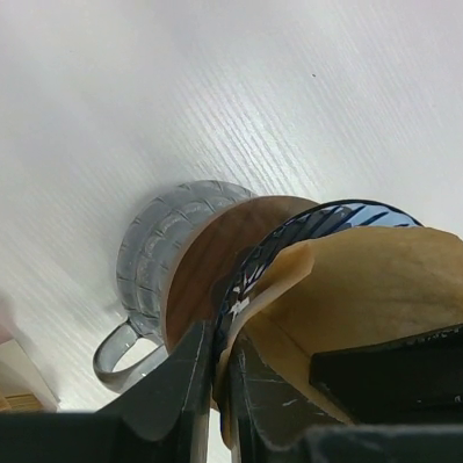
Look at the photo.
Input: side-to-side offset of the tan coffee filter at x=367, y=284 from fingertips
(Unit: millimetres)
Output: Right by 54mm.
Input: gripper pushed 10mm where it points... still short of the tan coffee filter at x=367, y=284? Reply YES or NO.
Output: YES.
